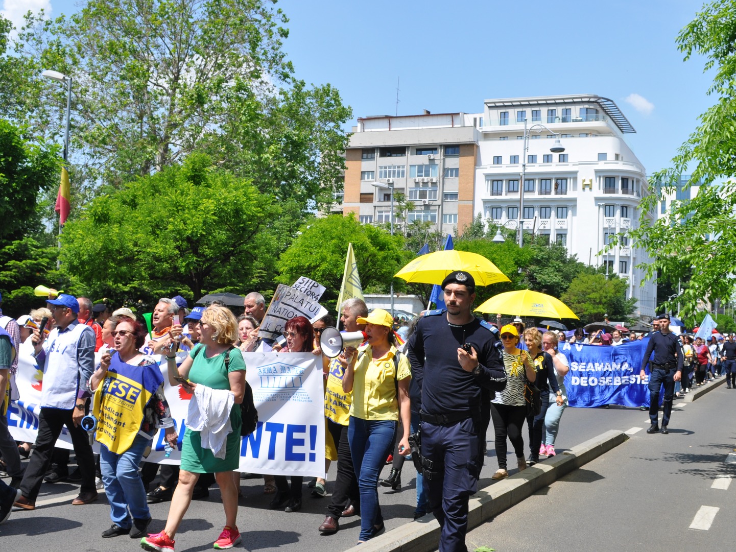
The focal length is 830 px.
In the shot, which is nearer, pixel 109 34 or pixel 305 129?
pixel 109 34

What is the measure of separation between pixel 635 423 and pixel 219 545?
12.2 metres

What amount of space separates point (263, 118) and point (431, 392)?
103 ft

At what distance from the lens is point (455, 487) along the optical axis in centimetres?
497

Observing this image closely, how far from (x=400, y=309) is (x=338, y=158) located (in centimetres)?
985

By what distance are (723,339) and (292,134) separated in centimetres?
2294

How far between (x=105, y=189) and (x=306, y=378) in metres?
25.3

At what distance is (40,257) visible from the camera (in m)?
19.6

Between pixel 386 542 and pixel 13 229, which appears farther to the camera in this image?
pixel 13 229

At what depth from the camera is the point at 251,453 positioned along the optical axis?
7384 mm

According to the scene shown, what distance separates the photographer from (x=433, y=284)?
12391 mm

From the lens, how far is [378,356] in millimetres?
6371

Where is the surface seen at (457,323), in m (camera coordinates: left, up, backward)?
(-0.56, -0.30, -5.18)

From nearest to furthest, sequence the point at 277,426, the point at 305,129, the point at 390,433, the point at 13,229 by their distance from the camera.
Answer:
the point at 390,433
the point at 277,426
the point at 13,229
the point at 305,129

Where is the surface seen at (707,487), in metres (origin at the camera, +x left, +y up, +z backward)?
(-3.83, -2.39, -9.37)

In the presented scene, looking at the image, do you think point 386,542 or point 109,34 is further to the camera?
point 109,34

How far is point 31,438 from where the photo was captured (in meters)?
8.41

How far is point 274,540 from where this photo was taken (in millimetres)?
6286

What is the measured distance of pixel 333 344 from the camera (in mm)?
6413

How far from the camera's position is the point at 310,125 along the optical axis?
46223 mm

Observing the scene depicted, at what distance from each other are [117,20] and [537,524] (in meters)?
28.9

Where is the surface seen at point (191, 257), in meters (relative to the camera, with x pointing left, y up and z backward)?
(4.38, 0.46, -20.69)

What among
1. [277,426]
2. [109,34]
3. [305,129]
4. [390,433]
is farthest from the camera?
[305,129]
